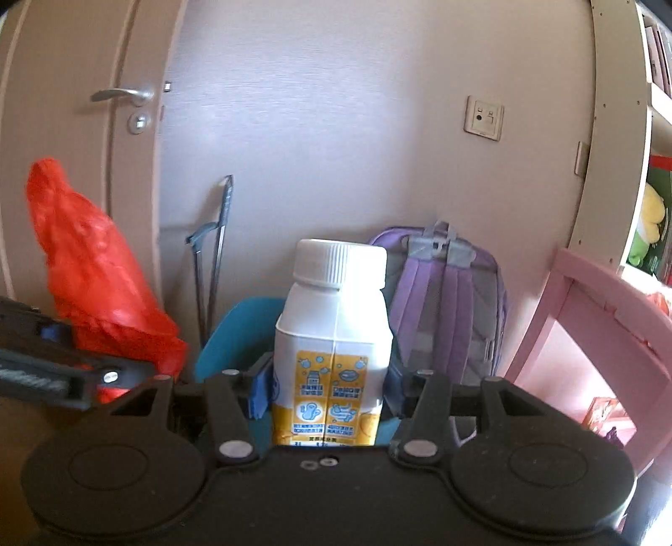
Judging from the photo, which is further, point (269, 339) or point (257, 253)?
point (257, 253)

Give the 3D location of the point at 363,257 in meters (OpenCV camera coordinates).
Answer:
(0.011, -0.011, 0.110)

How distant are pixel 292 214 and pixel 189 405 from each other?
2.009 ft

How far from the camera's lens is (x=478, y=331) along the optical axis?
1.737 ft

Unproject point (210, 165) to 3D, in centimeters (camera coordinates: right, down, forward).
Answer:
(-28.1, -28.2, 63.8)

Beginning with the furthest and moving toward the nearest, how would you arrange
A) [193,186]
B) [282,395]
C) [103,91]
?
[193,186] > [103,91] > [282,395]

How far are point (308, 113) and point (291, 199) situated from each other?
7.55 inches

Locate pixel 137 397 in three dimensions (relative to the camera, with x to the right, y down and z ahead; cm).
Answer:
(-5.8, 3.3, 7.5)

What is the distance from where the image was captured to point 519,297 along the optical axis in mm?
646

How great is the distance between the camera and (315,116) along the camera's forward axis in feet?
1.884

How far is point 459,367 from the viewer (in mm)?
501

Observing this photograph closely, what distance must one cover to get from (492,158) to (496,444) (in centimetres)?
65.3

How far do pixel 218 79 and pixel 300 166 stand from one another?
0.972 feet

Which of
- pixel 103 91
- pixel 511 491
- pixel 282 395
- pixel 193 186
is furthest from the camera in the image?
pixel 193 186

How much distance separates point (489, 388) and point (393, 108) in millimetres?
614

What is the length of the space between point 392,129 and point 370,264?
56.0cm

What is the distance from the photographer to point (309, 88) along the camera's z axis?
0.551 meters

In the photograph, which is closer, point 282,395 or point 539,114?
point 282,395

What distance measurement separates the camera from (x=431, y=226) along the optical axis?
0.588 metres

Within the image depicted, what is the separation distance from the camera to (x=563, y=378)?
711mm

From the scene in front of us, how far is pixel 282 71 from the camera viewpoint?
54.0 centimetres

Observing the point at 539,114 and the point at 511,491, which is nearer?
the point at 511,491

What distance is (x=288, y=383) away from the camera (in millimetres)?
111
